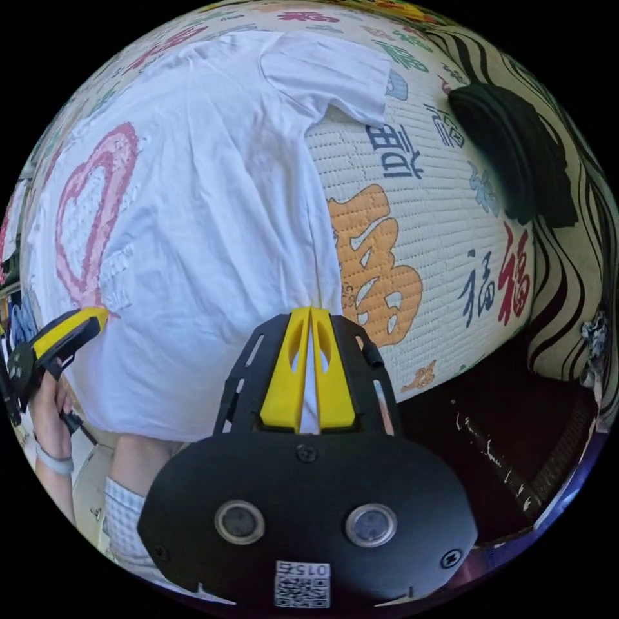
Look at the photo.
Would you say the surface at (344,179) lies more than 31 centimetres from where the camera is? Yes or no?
no
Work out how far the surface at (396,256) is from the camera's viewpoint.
around 15.8 centimetres
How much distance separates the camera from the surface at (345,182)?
around 13.3 centimetres
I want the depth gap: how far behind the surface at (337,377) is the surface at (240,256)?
around 6.9 centimetres
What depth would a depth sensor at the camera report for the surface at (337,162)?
around 12.6 centimetres
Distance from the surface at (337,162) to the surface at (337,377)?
around 16.9 centimetres
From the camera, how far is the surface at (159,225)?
around 12.3 centimetres
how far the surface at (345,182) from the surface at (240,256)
around 11.2 centimetres
